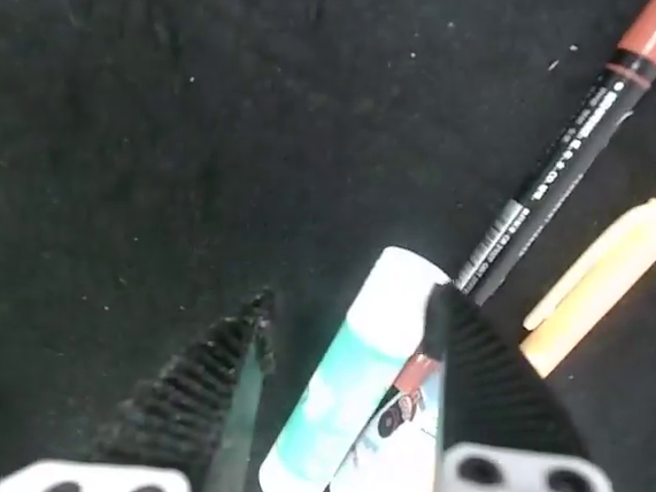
Give a pixel on the pale orange-yellow pen, and its distance along the optical axis in centimeters. If it isn't there, say 'none'. (609, 271), 14 cm
Point to the white-and-teal glue stick. If it isn't there, say 'none'. (345, 404)
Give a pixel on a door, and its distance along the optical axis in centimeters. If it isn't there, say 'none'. none
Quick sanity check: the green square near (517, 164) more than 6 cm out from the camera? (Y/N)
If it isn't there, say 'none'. none
How much distance separates the camera from the spot at pixel (461, 9)? In centimeters, please. No need to be exact. 12
